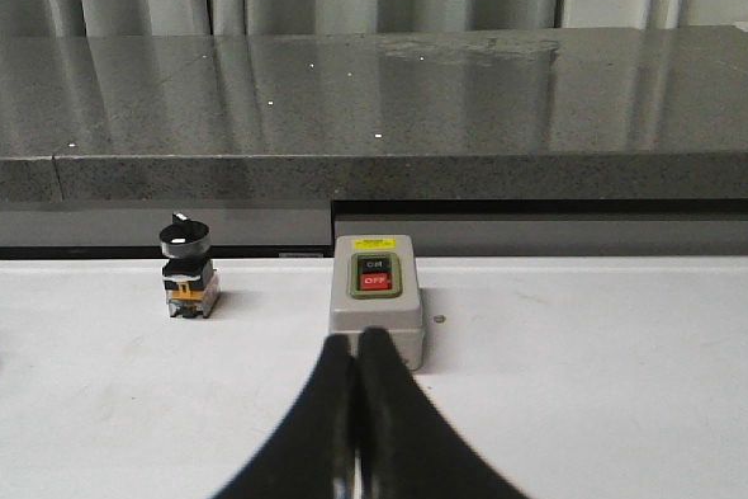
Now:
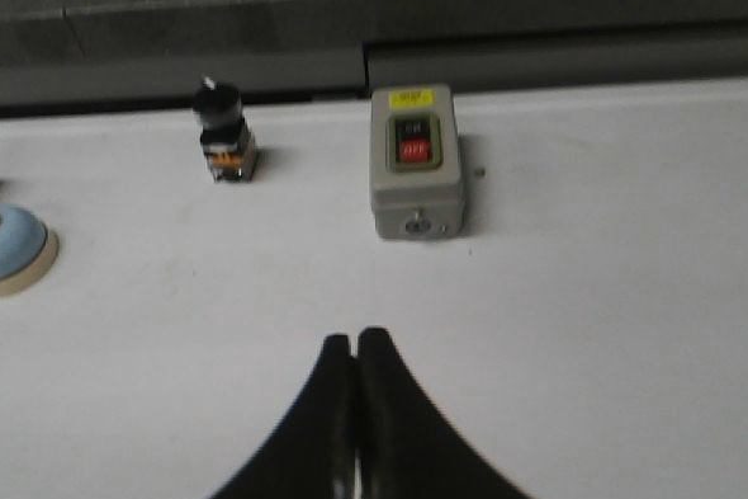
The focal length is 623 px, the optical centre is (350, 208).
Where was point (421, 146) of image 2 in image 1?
[382, 278]
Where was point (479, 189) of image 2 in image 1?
[439, 334]
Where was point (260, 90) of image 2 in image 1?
[229, 245]
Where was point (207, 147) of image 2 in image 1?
[168, 278]
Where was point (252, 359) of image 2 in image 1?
[186, 486]
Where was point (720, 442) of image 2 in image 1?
out of view
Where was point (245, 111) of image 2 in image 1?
[212, 258]
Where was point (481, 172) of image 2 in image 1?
[441, 318]
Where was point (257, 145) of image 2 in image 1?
[220, 288]
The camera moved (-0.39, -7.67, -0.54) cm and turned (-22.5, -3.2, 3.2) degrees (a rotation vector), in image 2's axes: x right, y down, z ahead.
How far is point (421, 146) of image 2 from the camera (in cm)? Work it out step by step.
Same point in image 1: (382, 278)
Lens distortion: small
Without the rotation = (382, 278) rotated by (22.5, 3.2, -3.2) degrees = (416, 25)
Disparity in y = 25 - 146 = -121 px
Pixels from centre = 25 - 208 = -183 px
Depth = (focal length * move down - pixels from centre * move ahead) / disparity = (623 * (-7.67) - (-183) * (-0.54)) / (-121) = (-4778.41 - 98.82) / (-121) = -4877.23 / (-121) = 40.3 cm
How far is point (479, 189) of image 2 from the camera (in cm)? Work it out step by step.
Same point in image 1: (439, 334)
Lens distortion: small
Without the rotation = (439, 334) rotated by (22.5, 3.2, -3.2) degrees = (475, 80)
Disparity in y = 80 - 189 = -109 px
Pixels from centre = 80 - 208 = -128 px
Depth = (focal length * move down - pixels from centre * move ahead) / disparity = (623 * (-7.67) - (-128) * (-0.54)) / (-109) = (-4778.41 - 69.12) / (-109) = -4847.53 / (-109) = 44.5 cm
